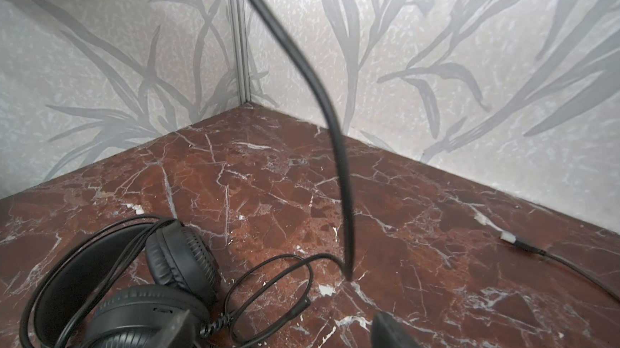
Query: For the slowest grab of the earcup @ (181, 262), should the gripper parked at the right or left edge of the picture be used?
Result: Right
Query: If this photo were flipped left-to-right, on which side would the headphones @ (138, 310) appear, left or right?
Result: Right
